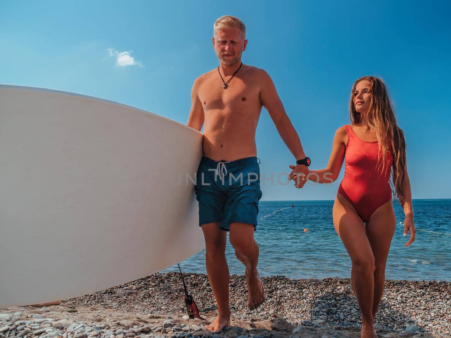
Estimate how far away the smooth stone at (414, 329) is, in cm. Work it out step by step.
Endpoints: (405, 331), (421, 329)
True size: about 17.6 cm
Apparent size = sqrt((421 - 405)^2 + (331 - 329)^2) = 16 px
Focal length: about 330 px
Depth = focal length * true size / apparent size = 330 * 17.6 / 16 = 363.0 cm
